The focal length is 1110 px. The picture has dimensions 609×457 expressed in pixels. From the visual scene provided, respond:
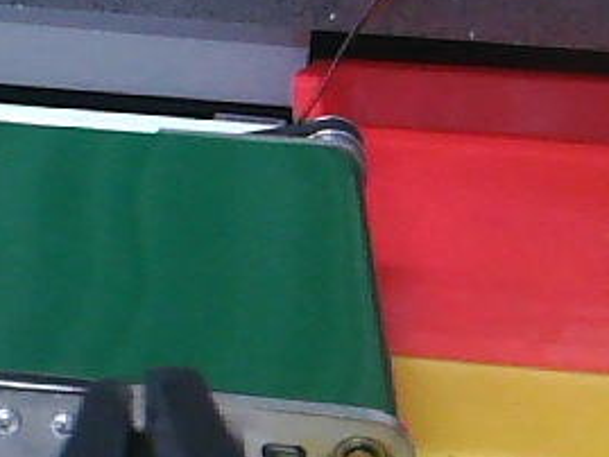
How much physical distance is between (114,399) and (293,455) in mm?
194

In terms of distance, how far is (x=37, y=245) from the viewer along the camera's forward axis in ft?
1.125

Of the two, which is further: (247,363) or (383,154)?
(383,154)

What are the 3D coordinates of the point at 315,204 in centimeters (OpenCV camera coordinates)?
(0.4, -0.8, 38.3)

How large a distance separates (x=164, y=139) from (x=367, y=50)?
0.652 feet

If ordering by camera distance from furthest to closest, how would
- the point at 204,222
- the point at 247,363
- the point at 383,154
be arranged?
the point at 383,154, the point at 204,222, the point at 247,363

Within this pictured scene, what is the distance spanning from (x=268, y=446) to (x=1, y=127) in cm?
18.1

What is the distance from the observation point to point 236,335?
1.034 feet

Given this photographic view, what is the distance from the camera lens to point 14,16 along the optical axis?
22.21 inches

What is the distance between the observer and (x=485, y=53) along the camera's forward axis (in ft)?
1.913

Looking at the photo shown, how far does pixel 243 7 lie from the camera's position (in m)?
0.557

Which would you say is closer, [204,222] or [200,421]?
[200,421]

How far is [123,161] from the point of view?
1.300ft

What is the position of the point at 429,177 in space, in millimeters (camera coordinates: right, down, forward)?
(59, -25, 554)

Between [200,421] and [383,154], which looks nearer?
[200,421]

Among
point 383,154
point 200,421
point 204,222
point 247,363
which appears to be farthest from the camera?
point 383,154

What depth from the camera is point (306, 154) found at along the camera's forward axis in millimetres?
412

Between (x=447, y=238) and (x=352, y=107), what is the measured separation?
0.382 ft

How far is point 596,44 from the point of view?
56.7 centimetres

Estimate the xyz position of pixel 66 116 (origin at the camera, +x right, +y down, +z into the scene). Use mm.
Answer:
(-125, -59, 580)

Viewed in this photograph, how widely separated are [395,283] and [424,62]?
16.4cm

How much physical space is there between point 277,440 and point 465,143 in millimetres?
325

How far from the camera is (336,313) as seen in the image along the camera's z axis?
0.330 meters
